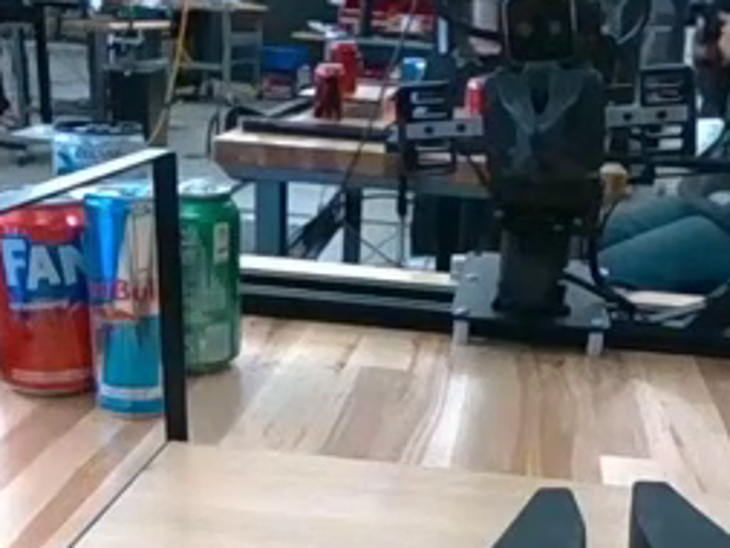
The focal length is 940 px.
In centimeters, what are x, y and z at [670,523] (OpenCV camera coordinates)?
(2.9, 2.4, 8.5)

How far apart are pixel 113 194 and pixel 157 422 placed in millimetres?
138

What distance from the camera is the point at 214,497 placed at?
1.506 ft

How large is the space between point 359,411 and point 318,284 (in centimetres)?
24.0

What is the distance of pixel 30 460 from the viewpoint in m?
0.538

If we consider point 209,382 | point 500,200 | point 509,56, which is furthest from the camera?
point 500,200

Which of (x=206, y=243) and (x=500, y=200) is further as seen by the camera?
(x=500, y=200)

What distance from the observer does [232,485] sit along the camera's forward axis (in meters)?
0.468

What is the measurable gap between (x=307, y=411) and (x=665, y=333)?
0.311 meters

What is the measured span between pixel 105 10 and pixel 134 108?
567 mm

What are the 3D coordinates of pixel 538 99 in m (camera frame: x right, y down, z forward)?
(0.109, -0.108, 0.585)

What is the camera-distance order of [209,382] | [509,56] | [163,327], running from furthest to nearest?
[209,382], [509,56], [163,327]

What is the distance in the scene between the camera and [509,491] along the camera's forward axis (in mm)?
462

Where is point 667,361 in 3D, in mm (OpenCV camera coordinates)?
(243, 69, 722)

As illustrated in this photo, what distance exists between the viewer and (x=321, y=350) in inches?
28.72

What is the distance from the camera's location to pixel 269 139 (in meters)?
1.886

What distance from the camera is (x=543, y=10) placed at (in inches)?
23.15

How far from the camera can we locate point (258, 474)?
18.96 inches

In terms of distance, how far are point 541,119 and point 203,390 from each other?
286mm

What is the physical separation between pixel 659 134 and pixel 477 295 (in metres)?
0.236

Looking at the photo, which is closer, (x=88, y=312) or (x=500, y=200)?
(x=88, y=312)

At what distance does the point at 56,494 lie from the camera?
1.638 ft
